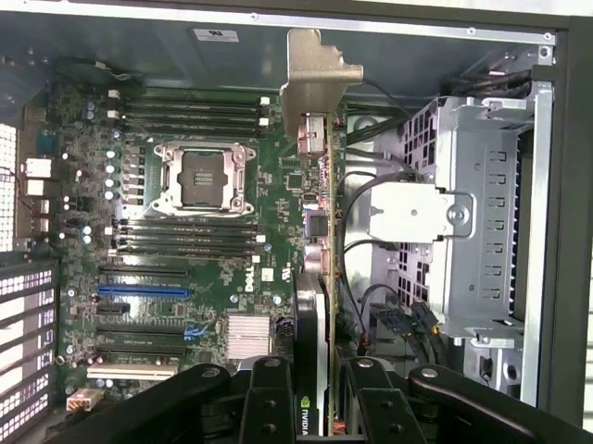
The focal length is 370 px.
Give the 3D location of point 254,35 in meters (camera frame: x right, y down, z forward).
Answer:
(-0.029, -0.132, 0.250)

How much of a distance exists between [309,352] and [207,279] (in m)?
0.26

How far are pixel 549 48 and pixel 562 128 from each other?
0.177 feet

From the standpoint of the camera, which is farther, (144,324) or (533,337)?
(144,324)

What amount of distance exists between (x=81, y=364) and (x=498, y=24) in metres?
0.46

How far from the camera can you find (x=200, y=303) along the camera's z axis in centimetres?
37.2

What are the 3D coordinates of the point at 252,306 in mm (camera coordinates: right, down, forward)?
(-44, 82, 374)

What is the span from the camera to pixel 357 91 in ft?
1.17

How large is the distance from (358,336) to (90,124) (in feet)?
1.14

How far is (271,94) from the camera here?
0.37 metres

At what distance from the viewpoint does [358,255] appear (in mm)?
389

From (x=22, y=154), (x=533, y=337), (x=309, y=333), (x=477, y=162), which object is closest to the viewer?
(x=309, y=333)

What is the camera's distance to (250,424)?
74 mm

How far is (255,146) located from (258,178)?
0.106 ft

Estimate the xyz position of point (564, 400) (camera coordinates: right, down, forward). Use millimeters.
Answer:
(174, 113, 233)

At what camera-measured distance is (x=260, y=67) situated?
0.31m

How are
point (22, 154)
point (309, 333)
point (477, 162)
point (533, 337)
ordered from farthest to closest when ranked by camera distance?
point (22, 154) > point (477, 162) > point (533, 337) > point (309, 333)

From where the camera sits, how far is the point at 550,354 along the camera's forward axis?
0.23 metres

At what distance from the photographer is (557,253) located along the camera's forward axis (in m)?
0.23

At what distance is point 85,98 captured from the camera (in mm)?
365

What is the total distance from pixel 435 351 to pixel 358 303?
10.5cm

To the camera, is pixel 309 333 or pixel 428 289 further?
pixel 428 289
